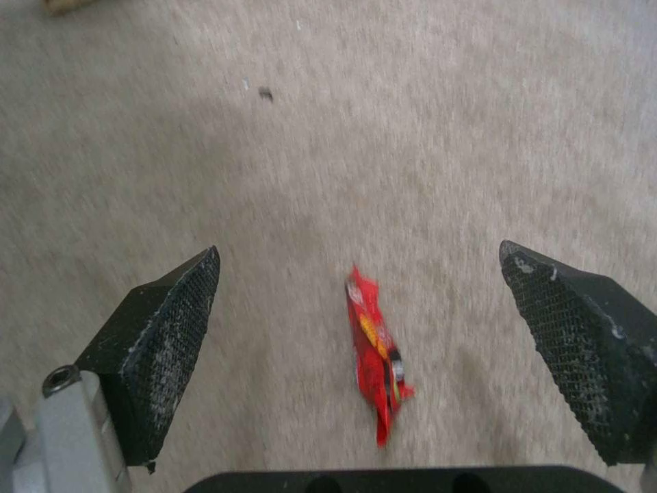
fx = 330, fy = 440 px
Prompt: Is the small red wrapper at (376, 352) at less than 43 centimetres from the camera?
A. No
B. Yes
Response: B

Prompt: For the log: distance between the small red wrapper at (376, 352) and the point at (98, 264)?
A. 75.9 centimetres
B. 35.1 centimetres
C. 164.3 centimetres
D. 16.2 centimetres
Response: D

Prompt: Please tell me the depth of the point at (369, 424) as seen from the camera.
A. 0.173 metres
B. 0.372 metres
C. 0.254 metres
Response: A

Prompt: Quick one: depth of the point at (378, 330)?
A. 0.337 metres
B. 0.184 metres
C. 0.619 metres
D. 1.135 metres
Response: B

